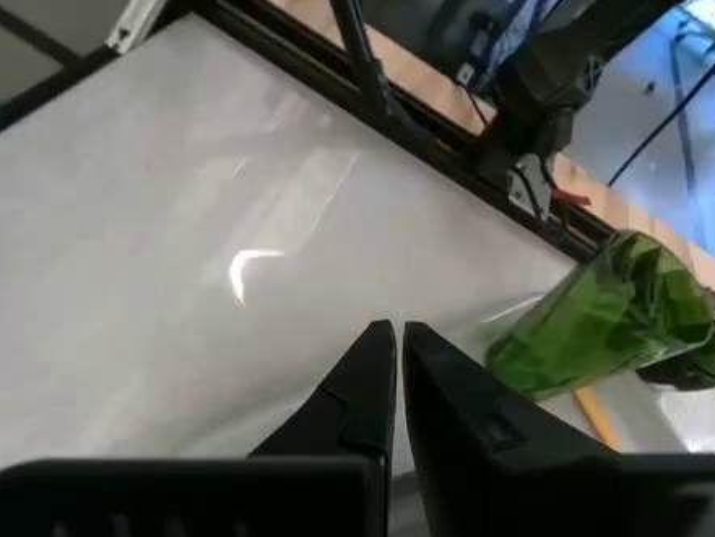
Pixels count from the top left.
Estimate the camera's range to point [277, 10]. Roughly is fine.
57 centimetres.
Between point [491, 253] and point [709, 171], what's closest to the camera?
Point [491, 253].
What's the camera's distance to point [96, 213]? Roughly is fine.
38 centimetres.
